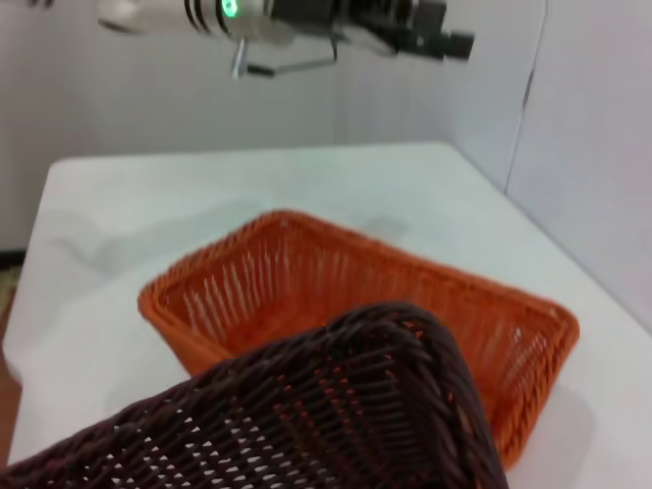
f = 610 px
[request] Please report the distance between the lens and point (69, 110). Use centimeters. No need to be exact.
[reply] 108 centimeters
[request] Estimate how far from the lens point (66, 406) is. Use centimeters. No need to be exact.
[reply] 48 centimeters
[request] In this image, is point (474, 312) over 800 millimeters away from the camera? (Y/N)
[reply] N
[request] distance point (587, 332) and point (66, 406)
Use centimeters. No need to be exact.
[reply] 46 centimeters
